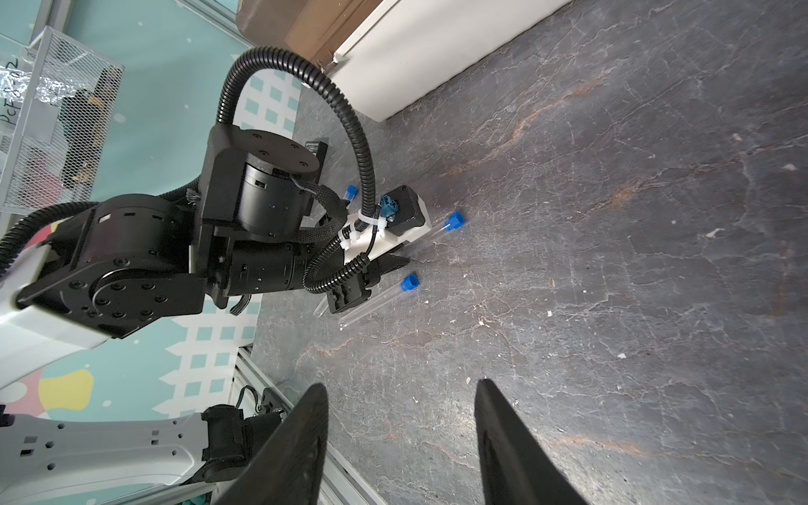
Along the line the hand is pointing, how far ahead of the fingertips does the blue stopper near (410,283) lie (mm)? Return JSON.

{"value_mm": 229}

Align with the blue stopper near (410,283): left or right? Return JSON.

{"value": "right"}

